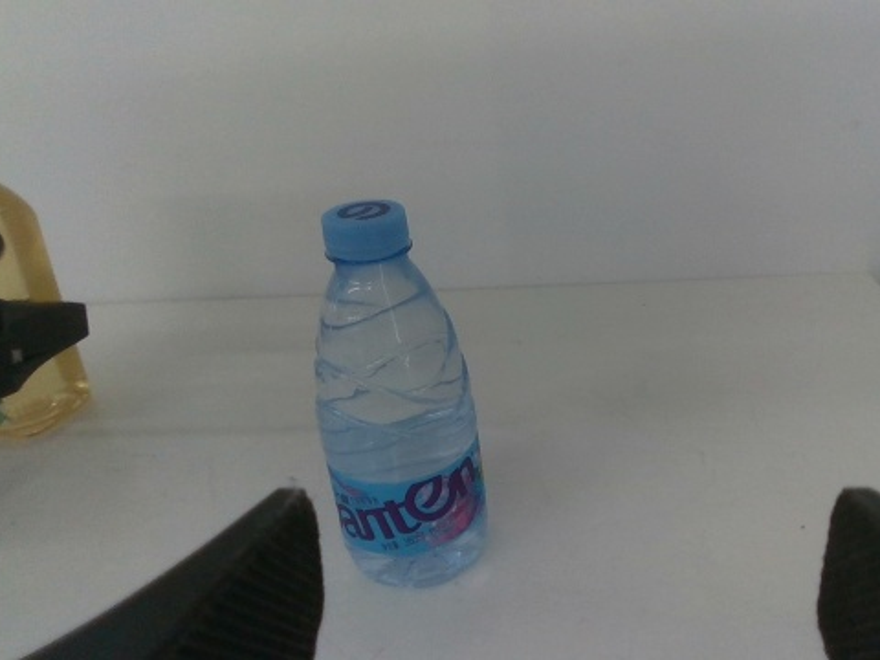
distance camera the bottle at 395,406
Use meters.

0.324 meters.

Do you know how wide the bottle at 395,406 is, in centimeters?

Best guess: 6.2 centimeters.

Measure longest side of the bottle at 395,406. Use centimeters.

Somewhere around 16.7 centimeters.

